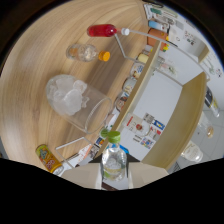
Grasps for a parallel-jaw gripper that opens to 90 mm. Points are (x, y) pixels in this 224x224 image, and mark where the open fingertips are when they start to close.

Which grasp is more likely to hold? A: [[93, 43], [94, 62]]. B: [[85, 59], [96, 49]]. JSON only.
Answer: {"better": "A", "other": "blocked"}

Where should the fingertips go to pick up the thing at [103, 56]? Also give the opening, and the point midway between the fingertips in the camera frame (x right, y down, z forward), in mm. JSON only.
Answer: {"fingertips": [[93, 67], [94, 38]], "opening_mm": 63, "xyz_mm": [-33, -106, 128]}

